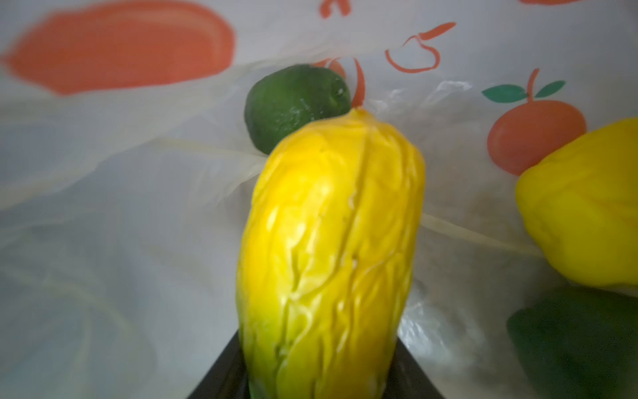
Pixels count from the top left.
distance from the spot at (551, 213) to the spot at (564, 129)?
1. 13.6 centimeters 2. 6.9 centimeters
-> 2
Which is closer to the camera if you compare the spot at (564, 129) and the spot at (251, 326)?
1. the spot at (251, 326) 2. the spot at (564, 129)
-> 1
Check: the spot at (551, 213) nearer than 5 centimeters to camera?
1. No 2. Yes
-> 1
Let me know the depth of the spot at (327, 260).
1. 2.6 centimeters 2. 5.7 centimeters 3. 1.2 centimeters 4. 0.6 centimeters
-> 2
